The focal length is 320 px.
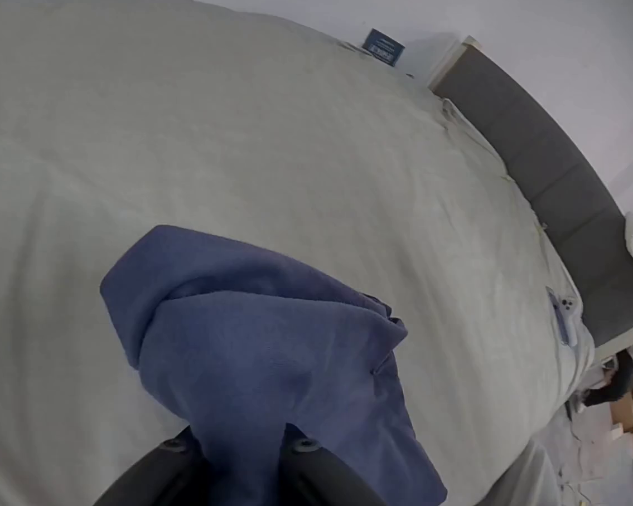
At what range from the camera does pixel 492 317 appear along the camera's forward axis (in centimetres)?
45.4

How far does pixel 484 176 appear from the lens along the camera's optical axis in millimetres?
825

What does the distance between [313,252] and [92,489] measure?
0.852 ft

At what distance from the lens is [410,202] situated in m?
0.473

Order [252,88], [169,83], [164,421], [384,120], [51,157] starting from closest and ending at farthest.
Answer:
1. [164,421]
2. [51,157]
3. [169,83]
4. [252,88]
5. [384,120]

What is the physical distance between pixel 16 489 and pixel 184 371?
0.458 ft

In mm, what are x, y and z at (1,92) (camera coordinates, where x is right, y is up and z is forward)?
(-323, 196, 195)

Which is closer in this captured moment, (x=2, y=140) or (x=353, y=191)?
(x=2, y=140)

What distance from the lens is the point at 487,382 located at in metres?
0.368

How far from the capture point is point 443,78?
1.171 metres

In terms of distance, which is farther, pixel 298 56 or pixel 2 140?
pixel 298 56

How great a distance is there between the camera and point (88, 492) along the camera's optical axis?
4.20 inches

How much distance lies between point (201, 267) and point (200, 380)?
4.5cm

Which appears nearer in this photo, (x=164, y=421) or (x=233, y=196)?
(x=164, y=421)

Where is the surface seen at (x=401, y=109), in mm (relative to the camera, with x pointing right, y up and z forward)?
(230, 364, 754)

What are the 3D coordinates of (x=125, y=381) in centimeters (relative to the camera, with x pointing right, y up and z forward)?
(-11.3, -7.7, 15.4)

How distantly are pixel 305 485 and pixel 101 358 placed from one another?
15.3 centimetres

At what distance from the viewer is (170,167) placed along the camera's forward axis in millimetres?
261

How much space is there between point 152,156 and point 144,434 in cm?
23.5

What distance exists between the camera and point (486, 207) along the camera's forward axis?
2.256ft

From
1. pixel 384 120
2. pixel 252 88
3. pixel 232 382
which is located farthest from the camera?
pixel 384 120

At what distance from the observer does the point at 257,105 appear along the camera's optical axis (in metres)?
0.400

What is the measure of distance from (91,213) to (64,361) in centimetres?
11.5
